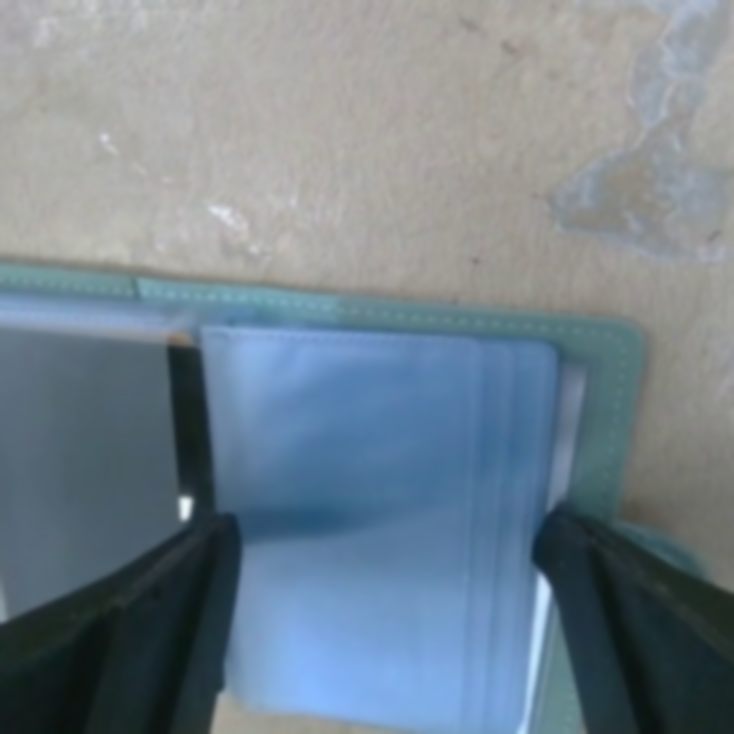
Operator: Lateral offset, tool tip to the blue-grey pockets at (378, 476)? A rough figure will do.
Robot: 3 millimetres left
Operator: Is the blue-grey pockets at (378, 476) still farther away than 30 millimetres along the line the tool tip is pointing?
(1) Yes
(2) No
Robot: (2) No
